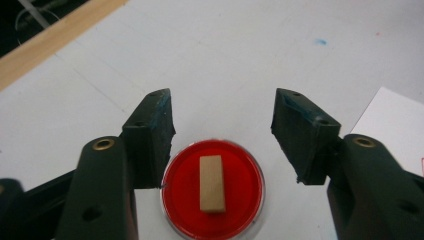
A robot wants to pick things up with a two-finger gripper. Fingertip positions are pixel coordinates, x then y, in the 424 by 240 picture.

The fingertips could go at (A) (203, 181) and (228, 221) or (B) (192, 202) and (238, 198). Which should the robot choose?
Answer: B

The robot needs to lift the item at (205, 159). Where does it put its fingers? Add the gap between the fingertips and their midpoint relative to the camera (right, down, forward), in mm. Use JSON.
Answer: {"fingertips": [[189, 189], [241, 187]], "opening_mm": 37, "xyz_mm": [2, 49, 157]}

